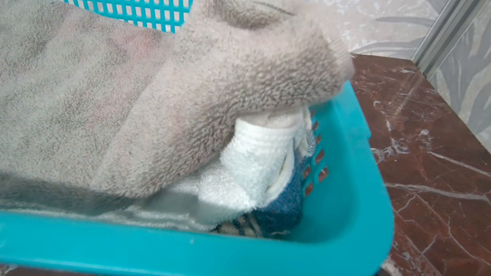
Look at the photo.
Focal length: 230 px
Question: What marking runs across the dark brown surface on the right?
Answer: Pale, vein-like streaks run across it, like marble.

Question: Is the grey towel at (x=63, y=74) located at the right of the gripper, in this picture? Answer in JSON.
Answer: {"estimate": false}

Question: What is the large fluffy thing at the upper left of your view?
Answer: A greyish-beige towel

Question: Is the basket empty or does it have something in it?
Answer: The basket has cloth items in it.

